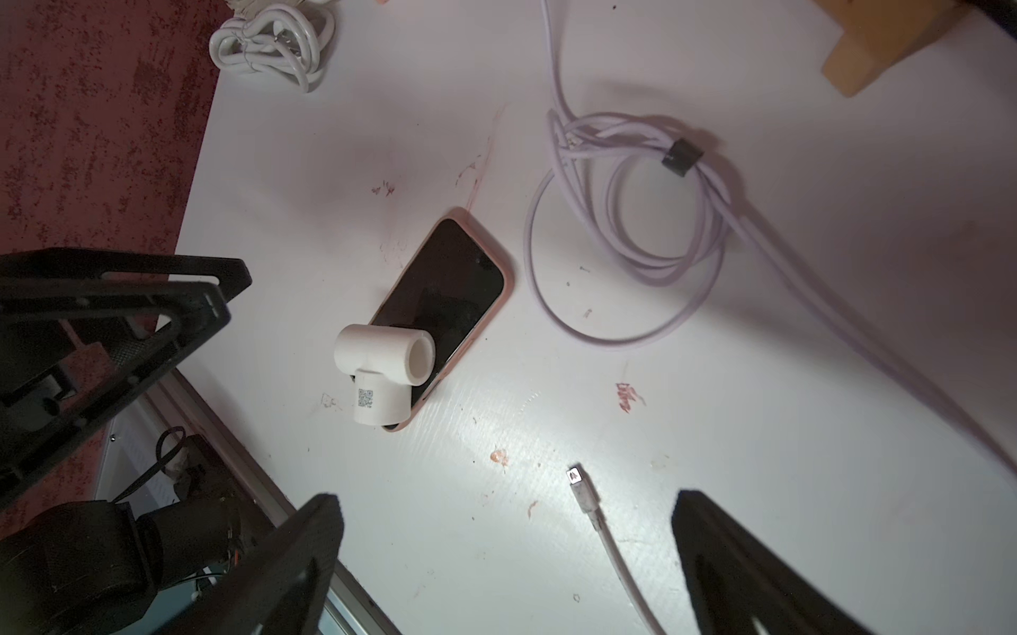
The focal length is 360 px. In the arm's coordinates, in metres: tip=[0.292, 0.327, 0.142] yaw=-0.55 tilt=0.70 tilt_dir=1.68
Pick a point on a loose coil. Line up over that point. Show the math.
Loose coil: pixel (649, 220)
Where the gripper would land: (605, 419)
Error right in the image ≈ 0.027 m
Error up in the image ≈ 0.107 m
Image right, in the arm's axes = (cos(yaw), sin(yaw)) = (cos(-0.55), sin(-0.55)) = (0.853, -0.523)
Image up, in the arm's axes = (-sin(yaw), cos(yaw)) = (0.523, 0.853)
Move = error right × image right + error up × image up = 0.027 × (0.853, -0.523) + 0.107 × (0.523, 0.853) = (0.079, 0.077) m
Target = tip + move = (0.292, 0.327) + (0.079, 0.077) = (0.371, 0.404) m
Length of the move = √(0.079² + 0.077²) = 0.110 m
Lined up before the move (within 0.02 m)? 0.110 ≥ 0.02, so no
